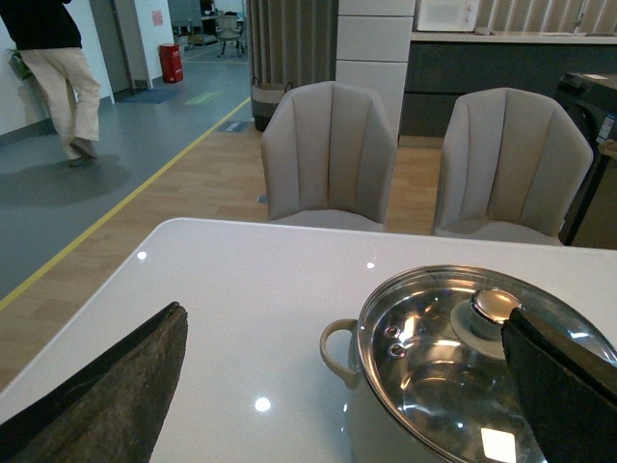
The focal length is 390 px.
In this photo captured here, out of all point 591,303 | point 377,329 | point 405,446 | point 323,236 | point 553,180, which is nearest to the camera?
point 405,446

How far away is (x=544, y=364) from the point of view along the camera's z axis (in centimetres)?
8.4

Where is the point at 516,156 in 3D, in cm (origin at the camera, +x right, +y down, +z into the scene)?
(75.8, -29.8, 138.9)

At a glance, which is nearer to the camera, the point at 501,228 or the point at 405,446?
the point at 405,446

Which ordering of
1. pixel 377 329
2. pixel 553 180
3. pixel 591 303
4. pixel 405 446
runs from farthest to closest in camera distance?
pixel 553 180
pixel 591 303
pixel 377 329
pixel 405 446

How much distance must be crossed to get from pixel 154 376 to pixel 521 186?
62.72 inches

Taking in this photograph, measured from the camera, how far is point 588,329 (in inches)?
14.32

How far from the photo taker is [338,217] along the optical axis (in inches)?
59.56

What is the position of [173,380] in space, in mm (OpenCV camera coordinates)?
(-32, 34, 92)

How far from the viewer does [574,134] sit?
4.202 ft

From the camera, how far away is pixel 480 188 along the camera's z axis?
1441mm

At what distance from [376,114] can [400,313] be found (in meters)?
1.076

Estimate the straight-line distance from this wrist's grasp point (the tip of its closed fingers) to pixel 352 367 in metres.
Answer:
0.291

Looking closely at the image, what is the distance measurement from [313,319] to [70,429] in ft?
1.835

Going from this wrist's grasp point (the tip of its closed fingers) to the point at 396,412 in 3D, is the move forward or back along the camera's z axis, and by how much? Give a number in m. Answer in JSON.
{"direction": "forward", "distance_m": 0.200}

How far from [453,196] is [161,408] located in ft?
4.741

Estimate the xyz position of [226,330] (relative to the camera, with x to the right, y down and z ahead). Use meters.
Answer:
(-0.124, 0.139, 0.585)

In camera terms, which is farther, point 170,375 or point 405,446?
point 405,446

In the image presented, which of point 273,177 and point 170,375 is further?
point 273,177

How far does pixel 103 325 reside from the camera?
59.2 cm

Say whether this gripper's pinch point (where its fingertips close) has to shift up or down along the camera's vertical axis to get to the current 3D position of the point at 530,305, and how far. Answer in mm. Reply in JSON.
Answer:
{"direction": "down", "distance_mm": 50}

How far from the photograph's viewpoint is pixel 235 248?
780 mm

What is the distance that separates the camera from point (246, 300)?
0.648 metres

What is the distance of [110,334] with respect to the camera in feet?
1.890

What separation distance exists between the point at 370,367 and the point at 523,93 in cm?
136.6

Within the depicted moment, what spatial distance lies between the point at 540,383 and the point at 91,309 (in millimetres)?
678

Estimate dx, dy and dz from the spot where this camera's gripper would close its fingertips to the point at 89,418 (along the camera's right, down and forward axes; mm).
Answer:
(-45, 8, -39)
